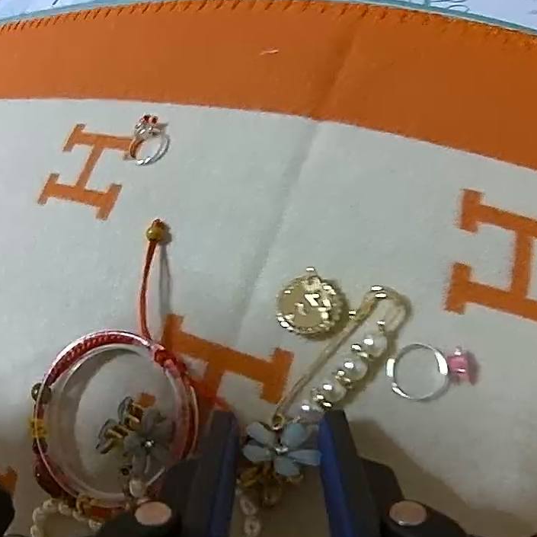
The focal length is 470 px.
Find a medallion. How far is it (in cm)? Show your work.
Location: (311, 305)
Endpoints: (282, 328), (340, 288)
Size in the image = sqrt((340 - 282)^2 + (328 - 288)^2) = 70 px
Physical size: about 2.1 cm
Distance = focal length * physical size / size in the image = 470 * 2.1 / 70 = 14.1 cm
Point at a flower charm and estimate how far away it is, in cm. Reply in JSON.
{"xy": [280, 445], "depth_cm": 12.9}
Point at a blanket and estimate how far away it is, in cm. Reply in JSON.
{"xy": [429, 175], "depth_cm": 15.0}
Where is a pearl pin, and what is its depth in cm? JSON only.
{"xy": [353, 365], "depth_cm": 13.5}
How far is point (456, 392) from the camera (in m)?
0.13
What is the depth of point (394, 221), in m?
0.15
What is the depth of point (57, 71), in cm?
21.9
